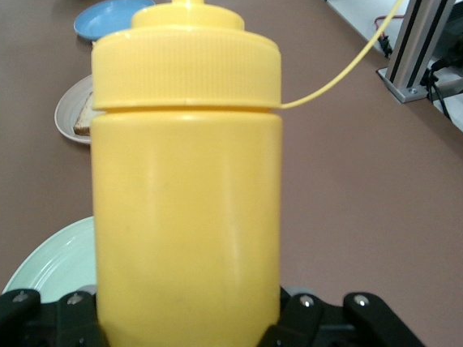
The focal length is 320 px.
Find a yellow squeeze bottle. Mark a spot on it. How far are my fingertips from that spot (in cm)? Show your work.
Where the fingertips would meet: pixel (203, 268), depth ≈ 16.4 cm
Yellow squeeze bottle: pixel (186, 136), depth ≈ 7.7 cm
Ahead = object depth - fingertip depth = 7.7 - 16.4 = -8.7 cm
Right of the fingertips ≈ 0.2 cm
Down from the fingertips ≈ -6.4 cm
Distance = √(ahead² + right² + down²) = √((-8.7)² + 0.2² + (-6.4)²) = 10.8 cm
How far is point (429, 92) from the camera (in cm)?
48.5
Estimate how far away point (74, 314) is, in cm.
9.9
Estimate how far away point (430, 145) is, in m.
0.422
